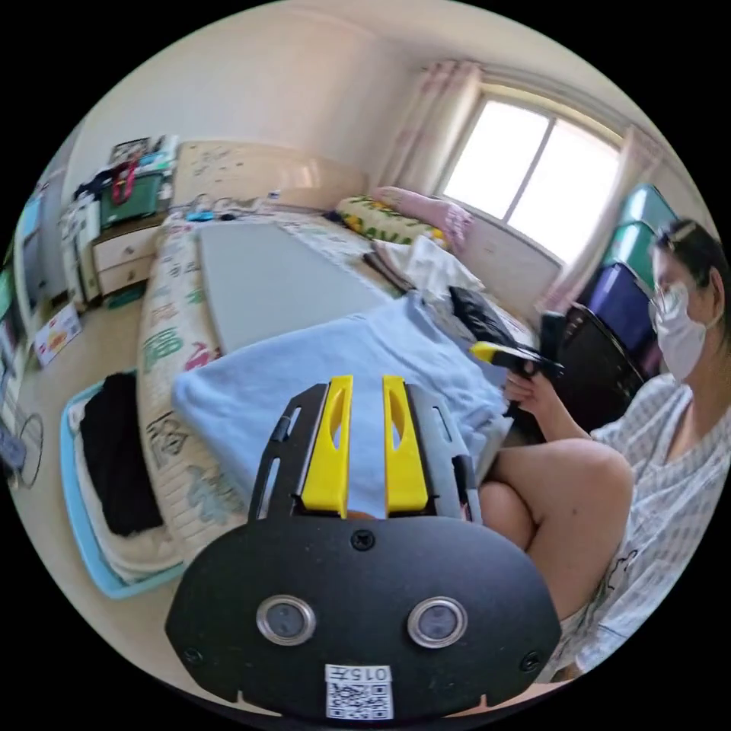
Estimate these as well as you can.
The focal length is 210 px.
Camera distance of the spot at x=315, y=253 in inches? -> 29.5 inches
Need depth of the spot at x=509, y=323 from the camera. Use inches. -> 42.5 inches
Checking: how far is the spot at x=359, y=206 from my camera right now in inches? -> 54.7 inches
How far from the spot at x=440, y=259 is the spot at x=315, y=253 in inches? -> 19.7 inches
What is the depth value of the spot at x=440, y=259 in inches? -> 30.2 inches
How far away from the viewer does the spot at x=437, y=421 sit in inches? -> 3.6 inches
